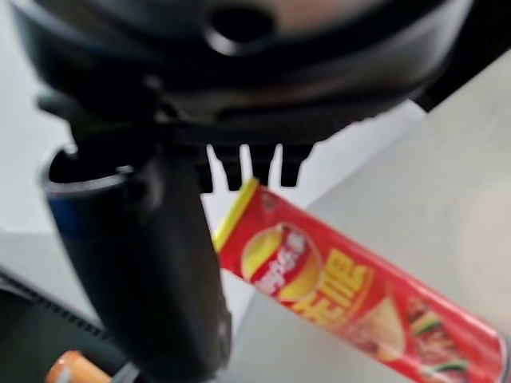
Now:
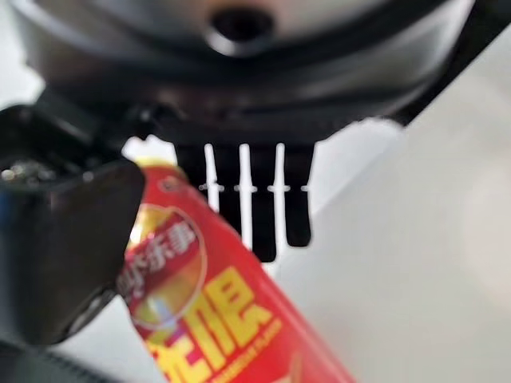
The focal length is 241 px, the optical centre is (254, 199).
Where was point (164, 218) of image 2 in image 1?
moved
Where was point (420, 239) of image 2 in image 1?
[416, 239]
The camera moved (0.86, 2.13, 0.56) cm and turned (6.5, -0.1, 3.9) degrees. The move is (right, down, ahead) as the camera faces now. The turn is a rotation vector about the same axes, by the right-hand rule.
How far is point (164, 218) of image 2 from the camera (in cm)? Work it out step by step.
In image 1: it moved, so can't triangulate
Estimated depth ≈ 8.9 cm
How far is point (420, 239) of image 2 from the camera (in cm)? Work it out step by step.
In image 1: (416, 239)
Lens distortion: small
Corrected for the turn = (416, 239) rotated by (-6.5, 0.1, -3.9) degrees = (424, 256)
Disparity in y = 256 - 239 = 17 px
Pixels from centre = 256 - 199 = 57 px
Depth = (focal length · move down - pixels from centre · move ahead) / disparity = (241 · 2.13 - 57 · 0.56) / 17 = (513.33 - 31.92) / 17 = 481.41 / 17 = 28.3 cm
